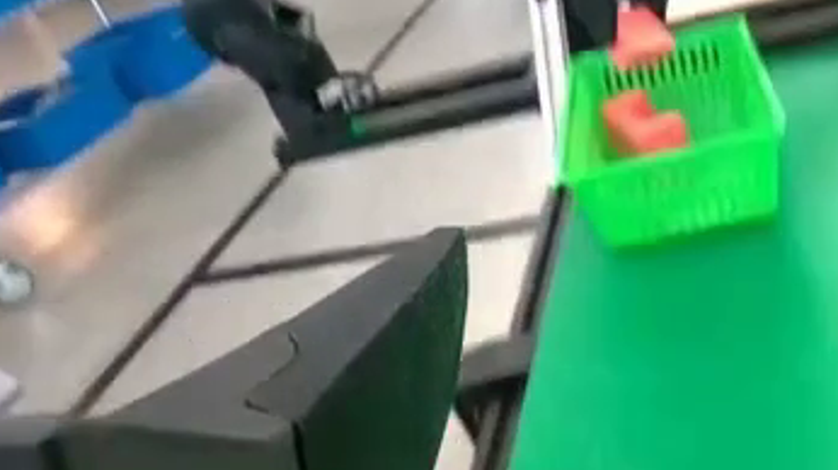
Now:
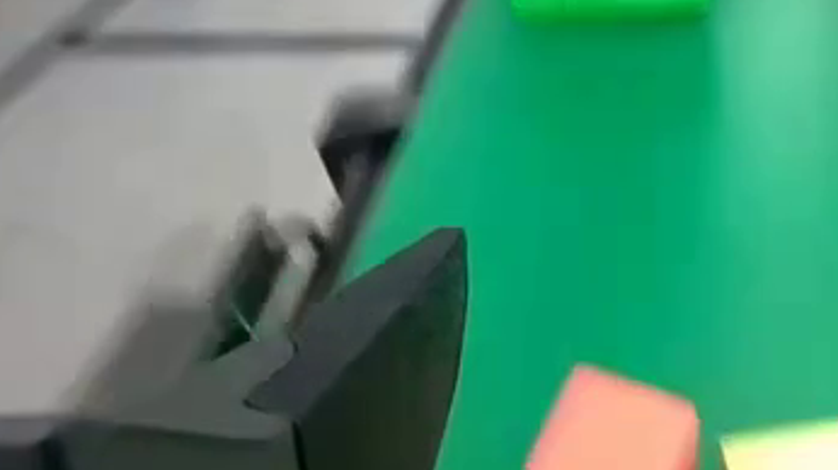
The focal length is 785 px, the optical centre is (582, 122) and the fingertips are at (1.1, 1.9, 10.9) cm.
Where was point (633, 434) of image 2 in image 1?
out of view
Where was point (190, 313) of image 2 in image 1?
out of view
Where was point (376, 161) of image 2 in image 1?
[507, 405]
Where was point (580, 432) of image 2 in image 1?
out of view
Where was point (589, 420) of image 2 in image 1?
out of view
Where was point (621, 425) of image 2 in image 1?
out of view
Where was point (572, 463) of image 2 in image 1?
out of view
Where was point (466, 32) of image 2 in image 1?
[565, 270]
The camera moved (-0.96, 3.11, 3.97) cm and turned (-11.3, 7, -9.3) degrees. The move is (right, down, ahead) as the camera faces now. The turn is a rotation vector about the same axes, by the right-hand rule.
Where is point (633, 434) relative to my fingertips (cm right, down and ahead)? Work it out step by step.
In image 1: out of view, so can't triangulate
Depth by eye ≈ 17.4 cm
Right of the camera = (x - centre x) × depth / focal length = (633 - 582) × 17.4 / 785 = 1.1 cm
Down from the camera = (y - centre y) × depth / focal length = (434 - 122) × 17.4 / 785 = 6.9 cm
Offset = (right, down, depth) - fingertips = (1.1, 6.9, 17.4) - (1.1, 1.9, 10.9) = (0.0, 5.0, 6.5) cm
Between the fingers? no
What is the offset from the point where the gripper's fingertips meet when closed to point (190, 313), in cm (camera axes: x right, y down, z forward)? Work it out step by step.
In image 1: out of view, so can't triangulate
Depth by eye ≈ 18.8 cm
Right of the camera = (x - centre x) × depth / focal length = (190 - 582) × 18.8 / 785 = -9.4 cm
Down from the camera = (y - centre y) × depth / focal length = (313 - 122) × 18.8 / 785 = 4.6 cm
Offset = (right, down, depth) - fingertips = (-9.4, 4.6, 18.8) - (1.1, 1.9, 10.9) = (-10.5, 2.7, 7.9) cm
Between the fingers? no
